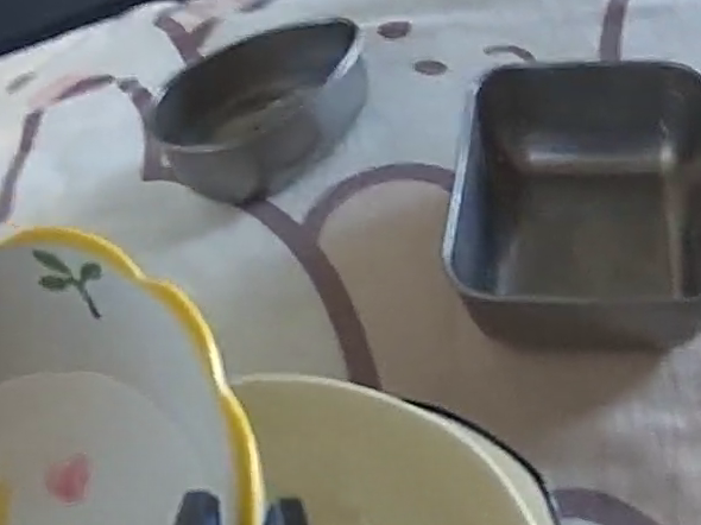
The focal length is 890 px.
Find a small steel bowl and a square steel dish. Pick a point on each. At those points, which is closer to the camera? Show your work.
Small steel bowl: pixel (239, 101), depth ≈ 45.0 cm
Square steel dish: pixel (588, 219), depth ≈ 35.0 cm
Compare the depths: 35.0 < 45.0
Answer: square steel dish
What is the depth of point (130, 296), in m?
0.177
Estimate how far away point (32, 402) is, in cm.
19.7
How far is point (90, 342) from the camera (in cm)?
18.9
